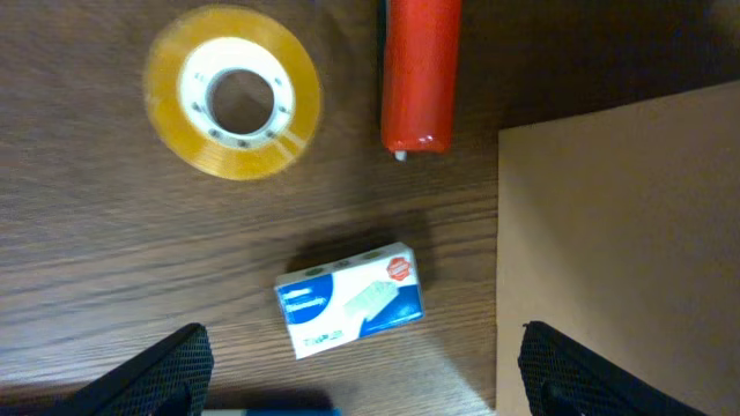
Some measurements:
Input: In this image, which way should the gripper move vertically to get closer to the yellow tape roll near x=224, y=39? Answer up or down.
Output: up
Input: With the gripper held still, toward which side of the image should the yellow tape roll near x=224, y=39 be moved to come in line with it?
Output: right
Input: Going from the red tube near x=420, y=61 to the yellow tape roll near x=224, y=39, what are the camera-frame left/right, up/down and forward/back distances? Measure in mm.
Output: 63 millimetres to the left / 8 millimetres up / 1 millimetre forward
